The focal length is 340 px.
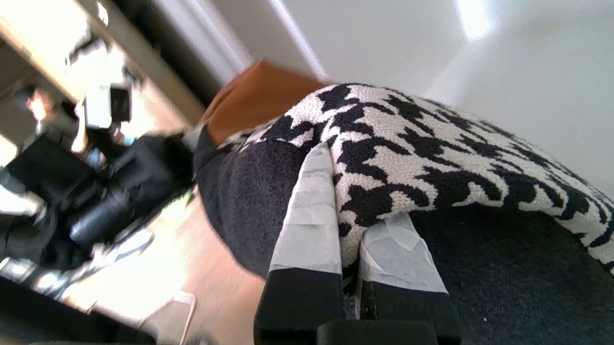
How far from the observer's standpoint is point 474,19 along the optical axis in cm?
84.5

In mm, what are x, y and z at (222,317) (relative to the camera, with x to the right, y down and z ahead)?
(-388, 668, 1553)

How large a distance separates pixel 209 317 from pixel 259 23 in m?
1.454

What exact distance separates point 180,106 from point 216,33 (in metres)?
0.151

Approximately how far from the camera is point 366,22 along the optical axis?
677mm

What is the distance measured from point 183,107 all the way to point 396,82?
0.448 meters

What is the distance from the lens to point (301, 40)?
62.3cm

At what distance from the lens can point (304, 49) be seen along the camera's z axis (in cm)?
63.1

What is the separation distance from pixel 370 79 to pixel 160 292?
6.205 ft

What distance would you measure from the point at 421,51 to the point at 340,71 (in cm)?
24.2

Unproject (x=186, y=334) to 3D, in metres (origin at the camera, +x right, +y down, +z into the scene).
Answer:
(-0.575, 0.777, 1.612)

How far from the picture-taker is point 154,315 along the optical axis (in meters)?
1.900

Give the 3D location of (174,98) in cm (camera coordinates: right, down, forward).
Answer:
(-24.2, -13.6, 62.4)

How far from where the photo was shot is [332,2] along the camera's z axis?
0.626 meters

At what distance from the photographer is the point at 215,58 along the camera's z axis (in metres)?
0.613

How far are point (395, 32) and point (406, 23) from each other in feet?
0.130

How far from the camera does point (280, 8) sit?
58.9 cm

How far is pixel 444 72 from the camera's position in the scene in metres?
0.807
